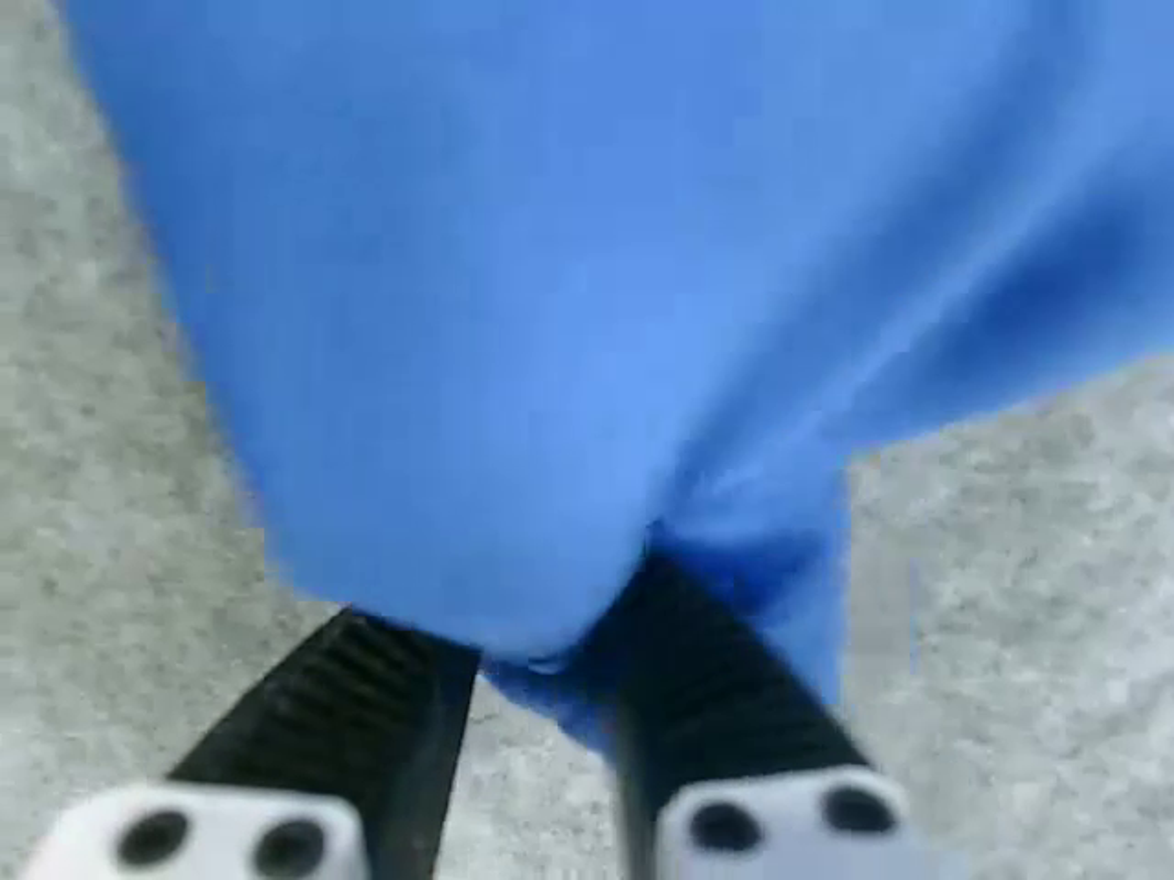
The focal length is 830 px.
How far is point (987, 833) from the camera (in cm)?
16.0
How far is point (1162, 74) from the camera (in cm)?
8.4
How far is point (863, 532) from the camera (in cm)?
12.3
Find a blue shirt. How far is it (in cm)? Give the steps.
Pixel: (553, 330)
Edges: (195, 351), (1147, 351)
Span in the image = 1147 - 195 = 952 px
Physical span ≈ 11.8 cm
Depth = focal length * physical span / span in the image = 830 * 11.8 / 952 = 10.3 cm
